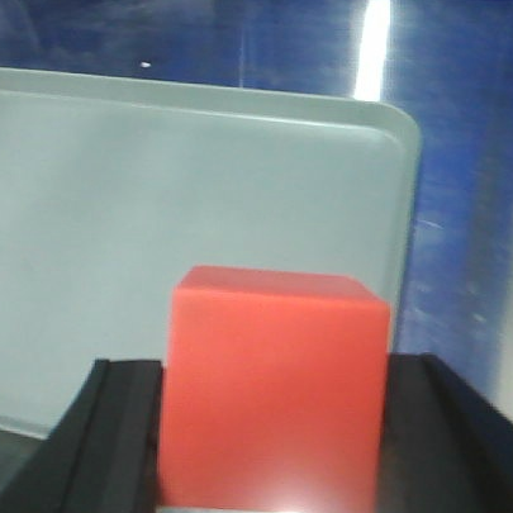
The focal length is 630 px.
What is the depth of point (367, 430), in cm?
9.5
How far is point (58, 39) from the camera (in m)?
0.50
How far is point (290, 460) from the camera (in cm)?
9.5
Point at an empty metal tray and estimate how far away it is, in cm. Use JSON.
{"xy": [50, 200], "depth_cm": 38.4}
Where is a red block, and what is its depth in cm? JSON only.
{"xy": [276, 390], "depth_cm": 9.4}
